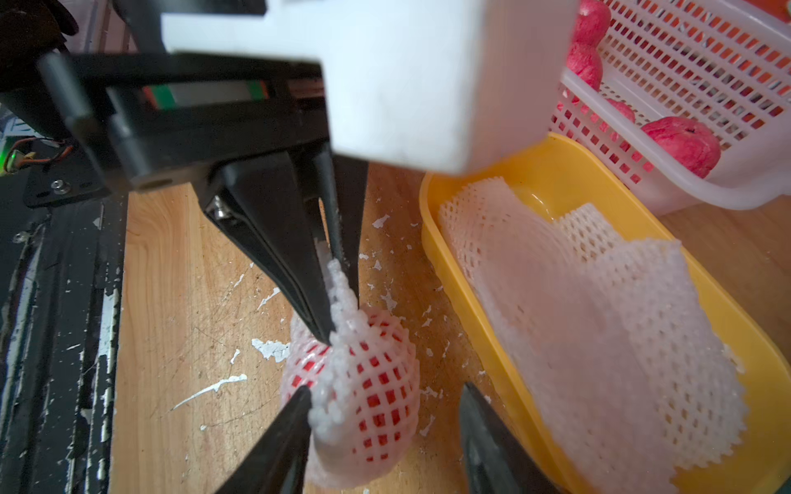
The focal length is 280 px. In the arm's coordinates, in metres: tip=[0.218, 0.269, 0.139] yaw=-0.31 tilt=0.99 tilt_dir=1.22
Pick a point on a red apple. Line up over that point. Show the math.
Red apple: at (383, 379)
Going straight down, the gripper lands at: (387, 399)
Error right in the picture: about -0.001 m
Error up in the picture: about 0.006 m
Picture right, in the arm's axes = (cos(yaw), sin(yaw)) = (cos(-0.31), sin(-0.31)) = (0.952, -0.305)
Picture up, in the arm's axes = (-sin(yaw), cos(yaw)) = (0.305, 0.952)
Move = error right * picture right + error up * picture up = -0.001 * (0.952, -0.305) + 0.006 * (0.305, 0.952) = (0.001, 0.006) m
Target = tip + move = (0.218, 0.269) + (0.001, 0.006) = (0.219, 0.275) m
Distance to move = sqrt(0.001^2 + 0.006^2) = 0.006 m
Already lined up (within 0.02 m)? 0.006 < 0.02, so yes
